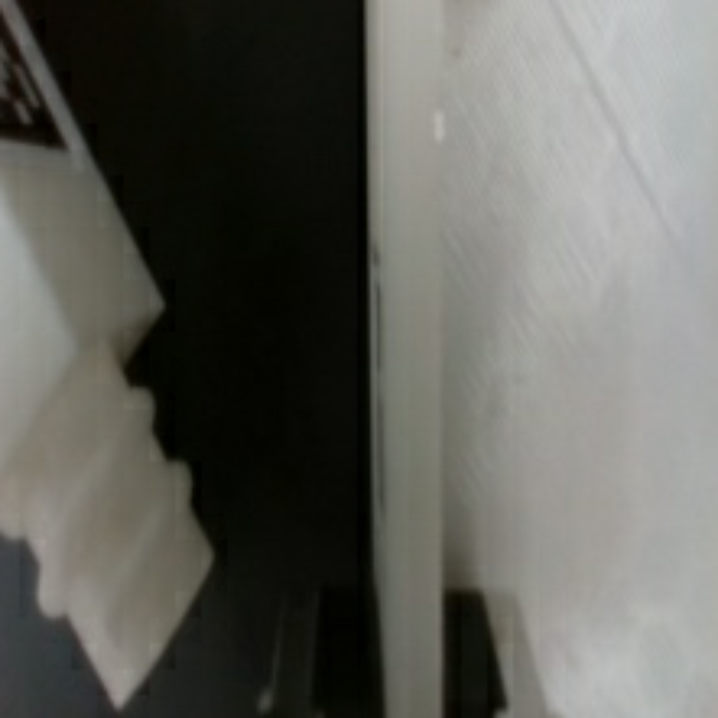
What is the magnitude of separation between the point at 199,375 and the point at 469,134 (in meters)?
0.06

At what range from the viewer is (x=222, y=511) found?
0.10 m

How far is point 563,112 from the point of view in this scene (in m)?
0.08

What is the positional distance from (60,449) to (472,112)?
6.8 cm

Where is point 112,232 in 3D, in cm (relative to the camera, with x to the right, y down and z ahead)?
(-4.3, -1.2, 9.0)

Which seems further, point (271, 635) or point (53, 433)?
point (271, 635)

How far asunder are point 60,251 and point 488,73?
0.215 ft

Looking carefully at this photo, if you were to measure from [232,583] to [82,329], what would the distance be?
4.2cm

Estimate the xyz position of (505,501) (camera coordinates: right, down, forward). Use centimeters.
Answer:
(2.4, 1.3, 8.6)

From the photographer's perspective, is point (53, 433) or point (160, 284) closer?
point (53, 433)

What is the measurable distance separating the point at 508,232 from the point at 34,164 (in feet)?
0.24

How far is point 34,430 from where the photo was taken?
7.1 centimetres

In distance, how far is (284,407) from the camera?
98mm

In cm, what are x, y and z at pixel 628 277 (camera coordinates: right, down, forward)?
(4.3, -0.7, 8.2)

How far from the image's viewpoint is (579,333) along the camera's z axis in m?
0.08

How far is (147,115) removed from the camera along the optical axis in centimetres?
9.4

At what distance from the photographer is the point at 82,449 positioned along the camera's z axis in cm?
7.7

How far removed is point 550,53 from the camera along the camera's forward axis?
0.08 metres

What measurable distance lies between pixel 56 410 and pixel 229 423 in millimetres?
31

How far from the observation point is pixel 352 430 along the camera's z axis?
0.10m
